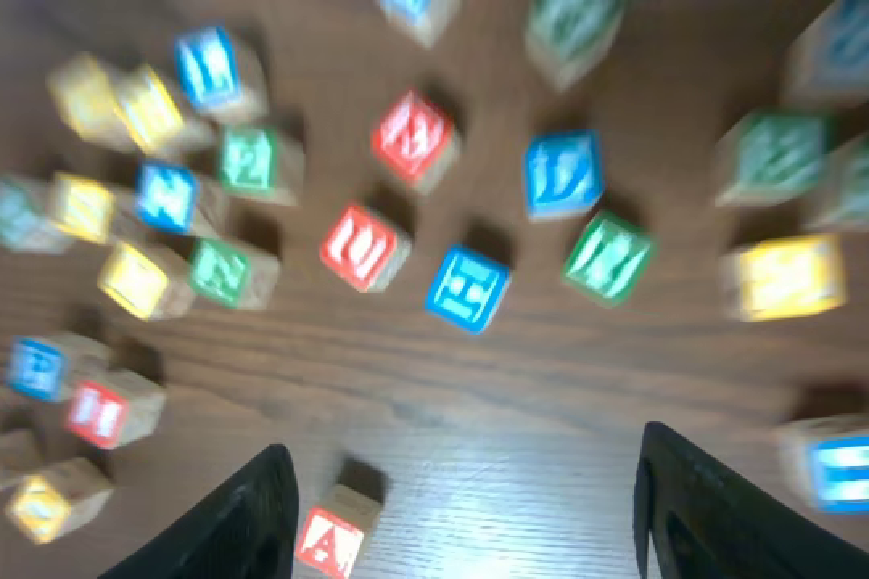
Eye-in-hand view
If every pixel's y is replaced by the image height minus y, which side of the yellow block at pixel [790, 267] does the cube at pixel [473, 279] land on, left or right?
left
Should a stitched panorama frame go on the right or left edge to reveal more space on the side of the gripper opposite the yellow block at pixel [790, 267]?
left
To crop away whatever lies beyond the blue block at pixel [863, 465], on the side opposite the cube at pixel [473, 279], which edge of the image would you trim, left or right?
right
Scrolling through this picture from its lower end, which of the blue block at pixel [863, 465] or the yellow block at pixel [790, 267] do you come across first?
the blue block
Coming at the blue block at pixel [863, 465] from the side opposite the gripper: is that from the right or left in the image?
right
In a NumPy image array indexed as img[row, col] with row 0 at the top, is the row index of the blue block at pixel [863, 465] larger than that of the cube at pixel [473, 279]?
yes
